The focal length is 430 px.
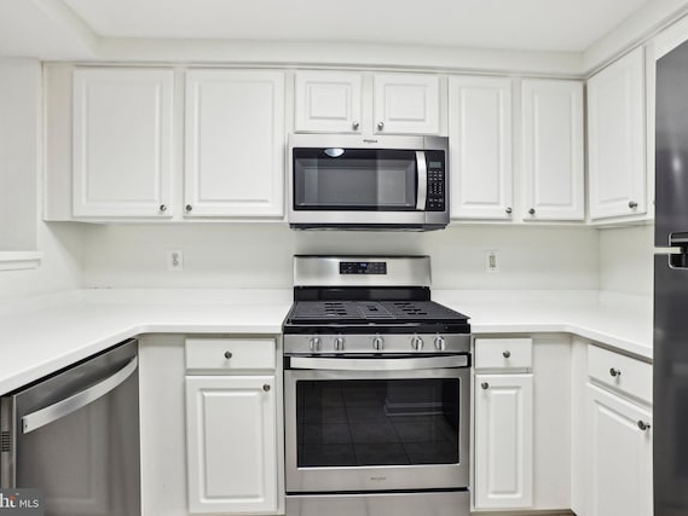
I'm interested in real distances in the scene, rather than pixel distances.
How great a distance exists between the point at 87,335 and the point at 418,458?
51.0 inches

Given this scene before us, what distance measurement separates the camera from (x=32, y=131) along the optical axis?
1947 millimetres

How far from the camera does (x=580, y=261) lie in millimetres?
2376

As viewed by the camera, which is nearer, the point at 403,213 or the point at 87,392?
the point at 87,392

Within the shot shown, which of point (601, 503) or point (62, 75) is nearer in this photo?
point (601, 503)

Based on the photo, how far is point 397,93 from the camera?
2.01 metres

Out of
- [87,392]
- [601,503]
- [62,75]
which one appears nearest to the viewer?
[87,392]

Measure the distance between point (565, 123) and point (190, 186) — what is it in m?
1.80

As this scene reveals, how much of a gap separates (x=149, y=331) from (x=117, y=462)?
451 mm

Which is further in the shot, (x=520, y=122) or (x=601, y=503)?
(x=520, y=122)

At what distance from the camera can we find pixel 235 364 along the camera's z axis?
167 cm

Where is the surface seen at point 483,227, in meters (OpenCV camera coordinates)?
(0.76, -0.16, 2.34)

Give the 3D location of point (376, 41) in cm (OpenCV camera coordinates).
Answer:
(15, -99, 197)

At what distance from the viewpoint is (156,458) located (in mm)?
1685

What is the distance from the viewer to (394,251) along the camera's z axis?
7.61 feet

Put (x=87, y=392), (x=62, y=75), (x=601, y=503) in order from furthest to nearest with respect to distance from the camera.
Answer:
(x=62, y=75) > (x=601, y=503) > (x=87, y=392)

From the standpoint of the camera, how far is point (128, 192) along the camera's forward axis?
1.99 metres

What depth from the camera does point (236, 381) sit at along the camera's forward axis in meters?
1.66

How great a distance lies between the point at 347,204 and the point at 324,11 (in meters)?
0.79

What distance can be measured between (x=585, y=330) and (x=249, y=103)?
1.70m

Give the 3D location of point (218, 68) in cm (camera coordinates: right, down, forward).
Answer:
(-58, -87, 199)

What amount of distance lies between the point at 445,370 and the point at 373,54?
1.43m

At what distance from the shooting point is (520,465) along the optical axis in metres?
1.70
